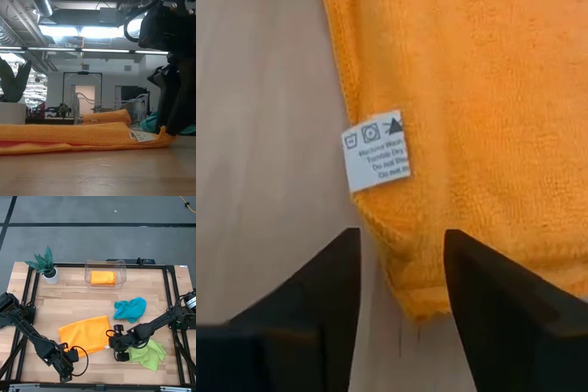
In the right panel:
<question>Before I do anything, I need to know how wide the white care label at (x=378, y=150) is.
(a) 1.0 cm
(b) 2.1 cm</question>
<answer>(b)</answer>
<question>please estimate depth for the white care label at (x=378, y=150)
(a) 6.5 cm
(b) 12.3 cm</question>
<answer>(b)</answer>
